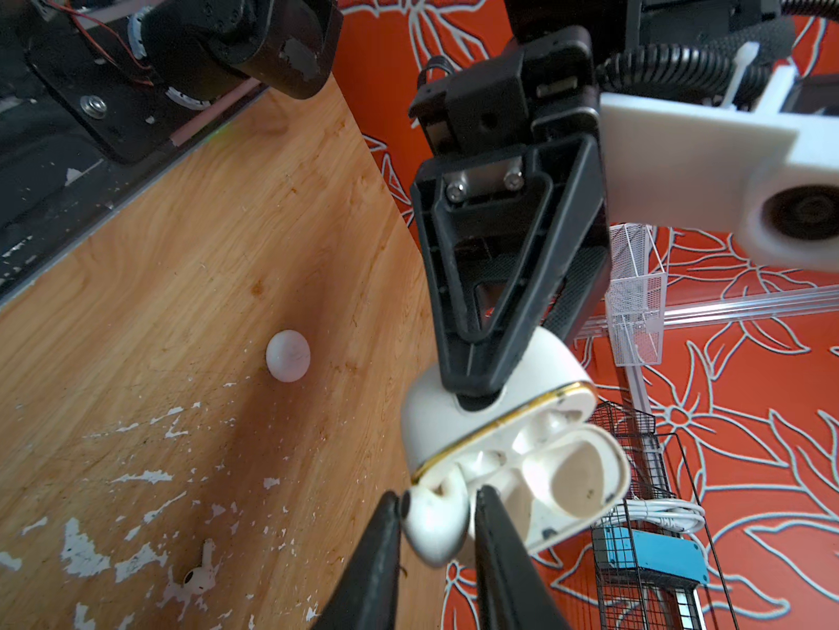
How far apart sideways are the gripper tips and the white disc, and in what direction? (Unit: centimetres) 15 cm left
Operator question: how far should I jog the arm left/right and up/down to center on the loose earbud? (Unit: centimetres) 18 cm left, 21 cm down
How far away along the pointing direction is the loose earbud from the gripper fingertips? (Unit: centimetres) 9 cm
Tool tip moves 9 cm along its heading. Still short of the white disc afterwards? yes
